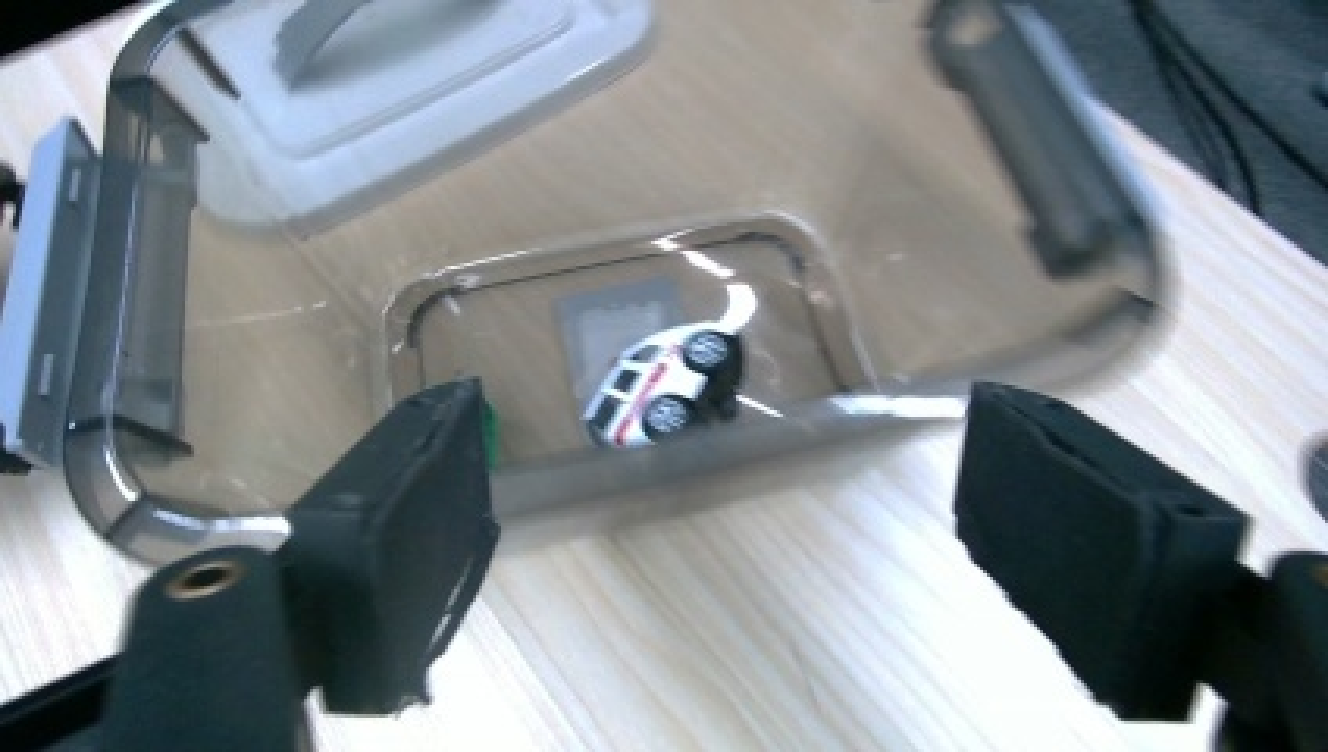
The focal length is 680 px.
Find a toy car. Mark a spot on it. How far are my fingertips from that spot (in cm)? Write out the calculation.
Where the fingertips would meet: pixel (716, 415), depth ≈ 11.2 cm
Toy car: pixel (674, 374), depth ≈ 23.1 cm
Forward = object depth - fingertip depth = 23.1 - 11.2 = 11.9 cm
Right of the fingertips ≈ -0.5 cm
Down from the fingertips ≈ -0.7 cm
Distance = √(forward² + right² + down²) = √(11.9² + (-0.5)² + (-0.7)²) = 11.9 cm
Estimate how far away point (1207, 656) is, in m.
0.066
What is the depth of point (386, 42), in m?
0.337
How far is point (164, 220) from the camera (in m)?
0.168
